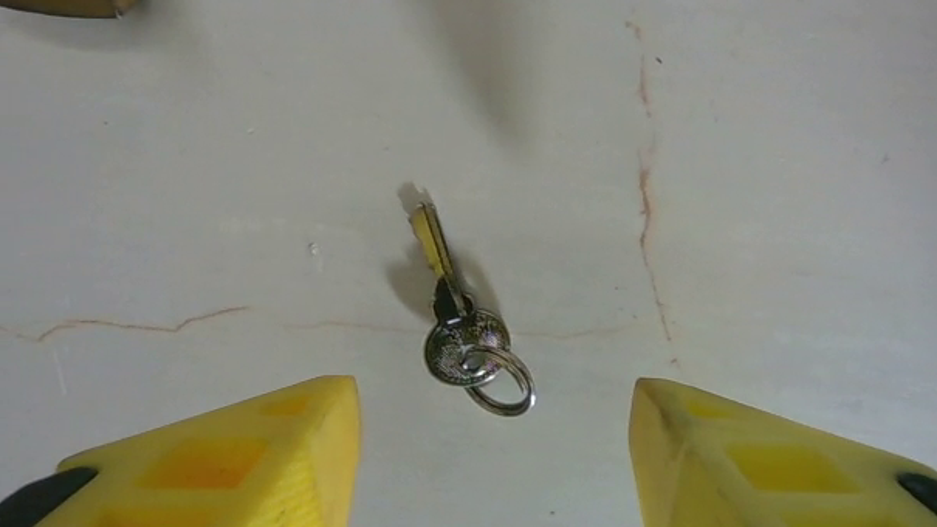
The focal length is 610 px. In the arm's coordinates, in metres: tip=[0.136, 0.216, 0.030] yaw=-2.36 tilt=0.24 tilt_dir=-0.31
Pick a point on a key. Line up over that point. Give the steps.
Key: at (449, 298)
Spot straight below the gripper: (506, 352)
Error right in the picture ≈ -0.010 m
Error up in the picture ≈ 0.010 m
Picture right, in the arm's axes = (cos(yaw), sin(yaw)) = (cos(-2.36), sin(-2.36)) = (-0.710, -0.704)
Picture up, in the arm's axes = (-sin(yaw), cos(yaw)) = (0.704, -0.710)
Move = error right × picture right + error up × picture up = -0.010 × (-0.710, -0.704) + 0.010 × (0.704, -0.710) = (0.014, 0.000) m
Goal = tip + move = (0.136, 0.216) + (0.014, 0.000) = (0.150, 0.216) m
Length of the move = √(0.014² + 0.000²) = 0.014 m
Lined up already (within 0.02 m)? 0.014 < 0.02, so yes
